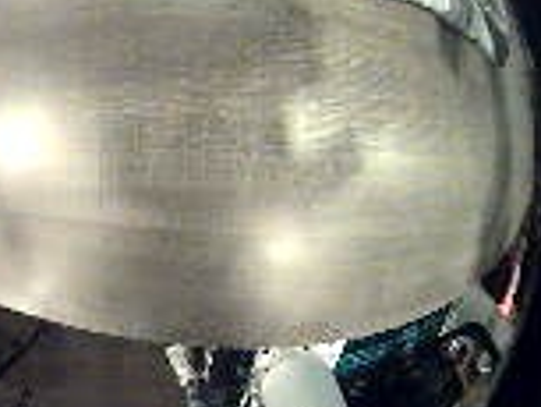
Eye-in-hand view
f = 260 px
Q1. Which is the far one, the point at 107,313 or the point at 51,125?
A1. For the point at 107,313 versus the point at 51,125, the deeper object is the point at 107,313.

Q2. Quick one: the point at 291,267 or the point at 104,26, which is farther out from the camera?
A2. Ranking the point at 104,26 and the point at 291,267 by depth, the farther comes out as the point at 291,267.

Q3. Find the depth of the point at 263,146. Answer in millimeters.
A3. The estimated depth of the point at 263,146 from the camera is 178 millimetres.

